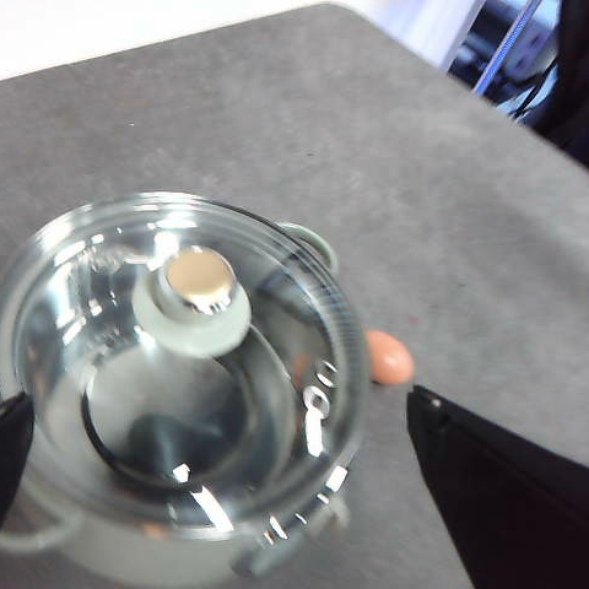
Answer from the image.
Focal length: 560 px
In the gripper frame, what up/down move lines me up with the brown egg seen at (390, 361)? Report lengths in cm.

The TCP, moving up or down in the gripper's frame to center on the brown egg seen at (390, 361), needs to go 16.2 centimetres down.

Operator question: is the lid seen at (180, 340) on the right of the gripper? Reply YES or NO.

NO

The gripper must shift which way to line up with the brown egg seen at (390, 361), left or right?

The lateral correction needed for the brown egg seen at (390, 361) is to the right.

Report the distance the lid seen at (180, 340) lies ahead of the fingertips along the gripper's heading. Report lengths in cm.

The lid seen at (180, 340) lies ahead of the gripper tips, along the gripper axis, by 17.2 centimetres.

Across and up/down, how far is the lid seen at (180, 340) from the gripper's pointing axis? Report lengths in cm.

To line the gripper up with the lid seen at (180, 340) in its own frame, it should move 2.3 centimetres left and 6.3 centimetres down.

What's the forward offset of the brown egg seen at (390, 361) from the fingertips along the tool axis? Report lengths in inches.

Along the gripper's pointing direction, the brown egg seen at (390, 361) lies ahead of the fingertips by 13.3 inches.

